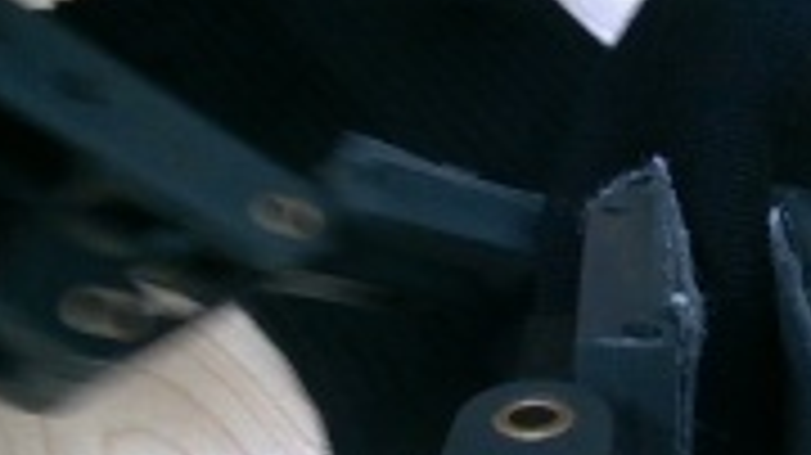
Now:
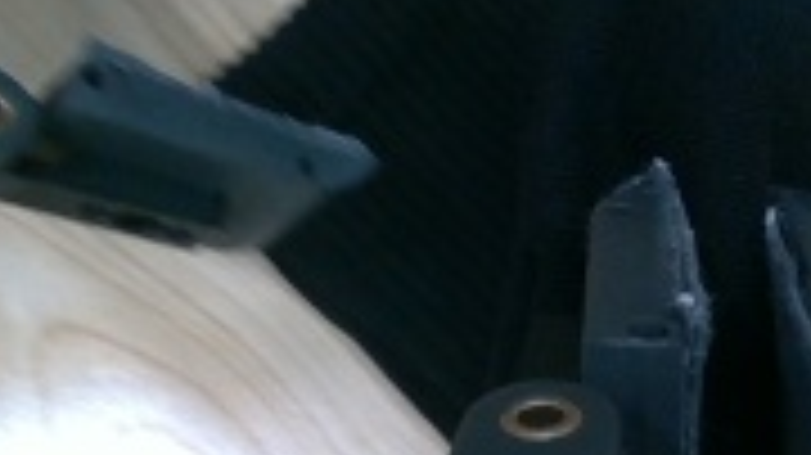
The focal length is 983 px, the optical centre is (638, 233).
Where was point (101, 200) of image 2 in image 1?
moved
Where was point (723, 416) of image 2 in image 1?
moved
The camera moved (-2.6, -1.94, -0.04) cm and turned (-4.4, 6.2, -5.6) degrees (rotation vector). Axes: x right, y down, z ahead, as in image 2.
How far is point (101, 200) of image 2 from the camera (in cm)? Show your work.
Match in image 1: it moved, so can't triangulate
Depth by eye ≈ 11.3 cm
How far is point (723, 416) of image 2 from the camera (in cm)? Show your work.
Match in image 1: it moved, so can't triangulate
Depth by eye ≈ 9.3 cm
